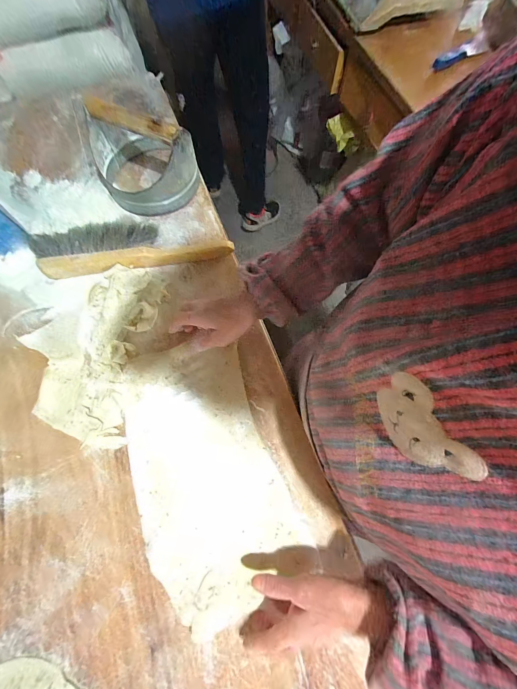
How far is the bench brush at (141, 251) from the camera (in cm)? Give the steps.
Edge pixels: (36, 263), (228, 240)
Real size across the view: about 33.8 cm
Size in the image = sqrt((228 - 36)^2 + (263 - 240)^2) = 193 px
Focal length: about 290 px
Depth = focal length * real size / size in the image = 290 * 33.8 / 193 = 50.8 cm
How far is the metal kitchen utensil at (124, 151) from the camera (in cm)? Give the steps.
Edge pixels: (83, 146), (192, 146)
Real size across the view: about 19.3 cm
Size in the image = 192 - 83 = 109 px
Depth = focal length * real size / size in the image = 290 * 19.3 / 109 = 51.3 cm
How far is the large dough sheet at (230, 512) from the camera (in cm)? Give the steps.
Edge pixels: (136, 358), (242, 622)
Real size across the view: about 39.5 cm
Size in the image = sqrt((242 - 136)^2 + (622 - 358)^2) = 284 px
Depth = focal length * real size / size in the image = 290 * 39.5 / 284 = 40.3 cm
